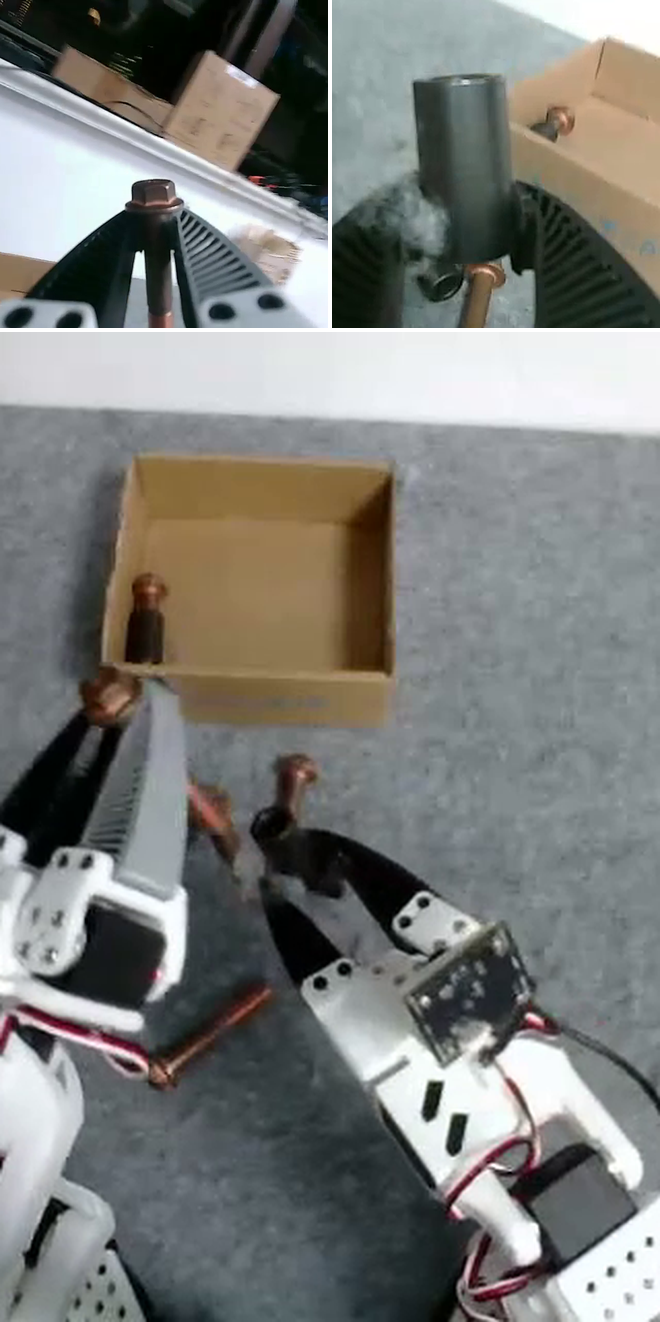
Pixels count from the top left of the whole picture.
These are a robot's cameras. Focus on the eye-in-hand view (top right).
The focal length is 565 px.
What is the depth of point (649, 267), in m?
0.275
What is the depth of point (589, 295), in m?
0.090
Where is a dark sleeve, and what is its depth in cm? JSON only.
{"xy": [462, 160], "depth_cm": 11.2}
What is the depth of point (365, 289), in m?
0.092
